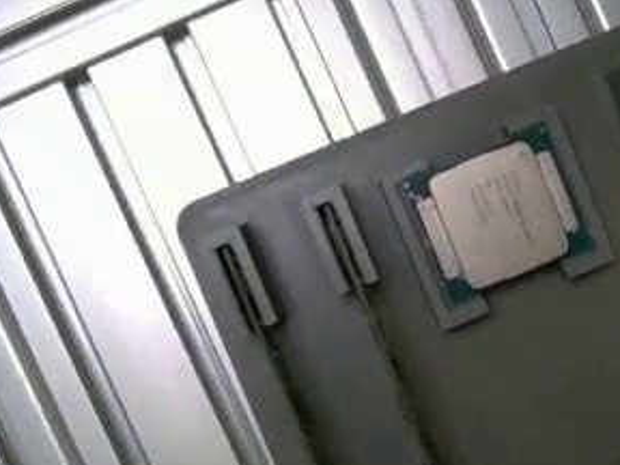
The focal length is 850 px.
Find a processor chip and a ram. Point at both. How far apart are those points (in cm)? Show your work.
Processor chip: pixel (502, 218), depth ≈ 28.8 cm
Ram: pixel (390, 386), depth ≈ 30.1 cm
Gap in the image plane ≈ 7.0 cm
Depth gap = 30.1 − 28.8 = 1.3 cm
Distance = √(gap in the image plane² + depth gap²) = √(7.0² + 1.3²) = 7.1 cm
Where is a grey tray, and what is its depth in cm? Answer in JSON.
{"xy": [603, 407], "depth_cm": 30.3}
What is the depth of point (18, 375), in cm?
31.1
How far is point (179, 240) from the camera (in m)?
0.304
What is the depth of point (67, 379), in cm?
31.1
